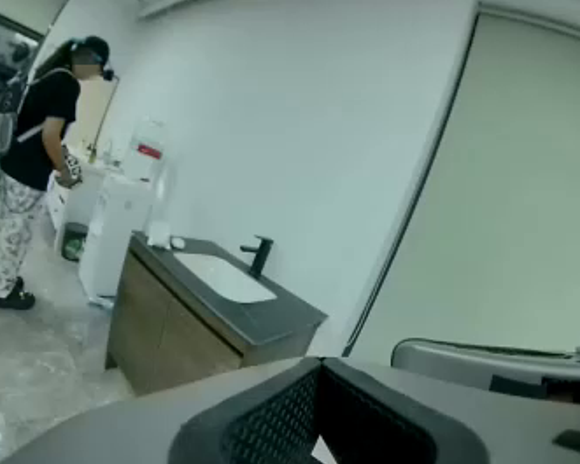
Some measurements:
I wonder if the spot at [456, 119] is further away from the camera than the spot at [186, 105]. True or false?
false
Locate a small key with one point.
not in the image
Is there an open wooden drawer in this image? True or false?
false
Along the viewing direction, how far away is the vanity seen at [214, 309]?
76.5 centimeters
